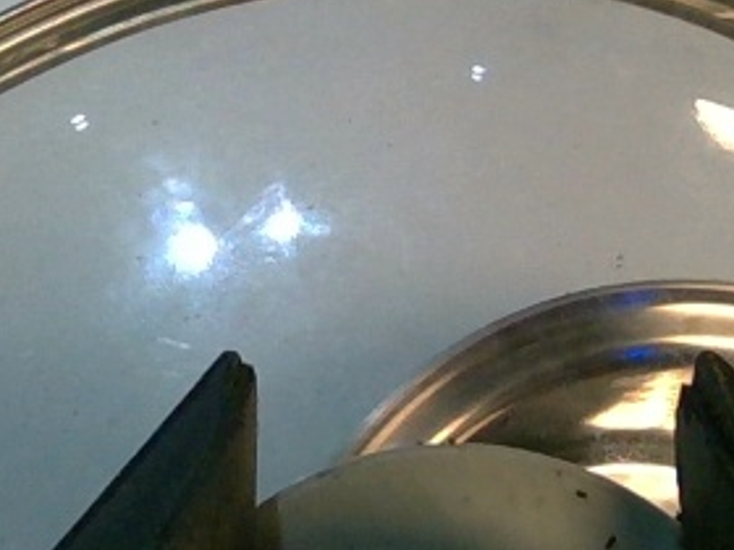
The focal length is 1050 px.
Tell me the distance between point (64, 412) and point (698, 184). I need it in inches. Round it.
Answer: ~4 inches
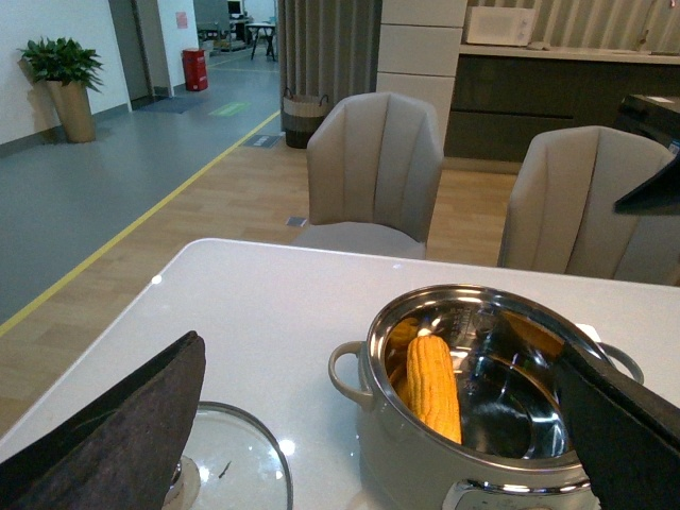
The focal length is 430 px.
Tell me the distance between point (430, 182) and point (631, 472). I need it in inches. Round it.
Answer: ~52 inches
